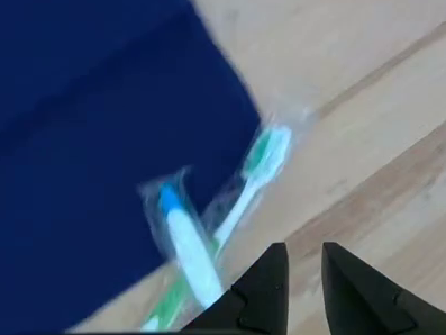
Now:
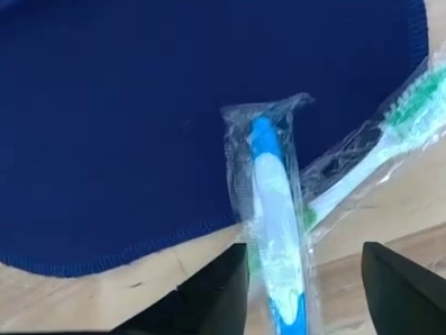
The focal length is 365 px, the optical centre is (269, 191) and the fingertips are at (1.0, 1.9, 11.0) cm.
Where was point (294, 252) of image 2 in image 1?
[211, 271]
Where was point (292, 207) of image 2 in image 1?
[200, 241]
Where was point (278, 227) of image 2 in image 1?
[195, 257]
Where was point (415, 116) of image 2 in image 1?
[261, 162]
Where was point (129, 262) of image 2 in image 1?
[88, 316]
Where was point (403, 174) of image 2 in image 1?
[268, 199]
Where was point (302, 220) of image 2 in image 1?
[211, 247]
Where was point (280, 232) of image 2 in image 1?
[197, 260]
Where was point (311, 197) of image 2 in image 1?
[213, 230]
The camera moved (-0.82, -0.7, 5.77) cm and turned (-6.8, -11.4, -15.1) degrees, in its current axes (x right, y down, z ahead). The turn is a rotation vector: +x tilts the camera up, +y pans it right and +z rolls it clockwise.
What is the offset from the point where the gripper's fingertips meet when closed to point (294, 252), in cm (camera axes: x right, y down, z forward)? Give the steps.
Same point in image 1: (211, 271)
Lens distortion: small
Corrected for the turn = (211, 271) rotated by (6.8, 11.4, 15.1) degrees = (271, 218)
Parallax in y = 218 - 252 = -34 px
Pixels from centre = 218 - 191 = 27 px
Depth = (focal length * move down - pixels from centre * move ahead) / parallax = (365 * (-0.7) - 27 * 5.77) / (-34) = (-255.5 - 155.79) / (-34) = -411.29 / (-34) = 12.1 cm
Right of the camera = (x - centre x) * depth / focal length = (294 - 269) * 12.1 / 365 = 0.8 cm
Down from the camera = (y - centre y) * depth / focal length = (252 - 191) * 12.1 / 365 = 2.0 cm
Offset = (right, down, depth) - fingertips = (0.8, 2.0, 12.1) - (1.0, 1.9, 11.0) = (-0.2, 0.1, 1.1) cm
Would closing now pinch that exact spot? maybe
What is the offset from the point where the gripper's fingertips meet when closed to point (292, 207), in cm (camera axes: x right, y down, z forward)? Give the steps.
Same point in image 1: (200, 241)
Lens distortion: small
Corrected for the turn = (200, 241) rotated by (6.8, 11.4, 15.1) degrees = (268, 187)
Parallax in x = 268 - 292 = -24 px
Pixels from centre = 268 - 269 = -1 px
Depth = (focal length * move right - pixels from centre * move ahead) / parallax = (365 * (-0.82) - (-1) * 5.77) / (-24) = (-299.3 - (-5.77)) / (-24) = -293.53 / (-24) = 12.2 cm
Right of the camera = (x - centre x) * depth / focal length = (292 - 269) * 12.2 / 365 = 0.8 cm
Down from the camera = (y - centre y) * depth / focal length = (207 - 191) * 12.2 / 365 = 0.5 cm
Offset = (right, down, depth) - fingertips = (0.8, 0.5, 12.2) - (1.0, 1.9, 11.0) = (-0.2, -1.4, 1.2) cm
Would closing now pinch that exact spot? no
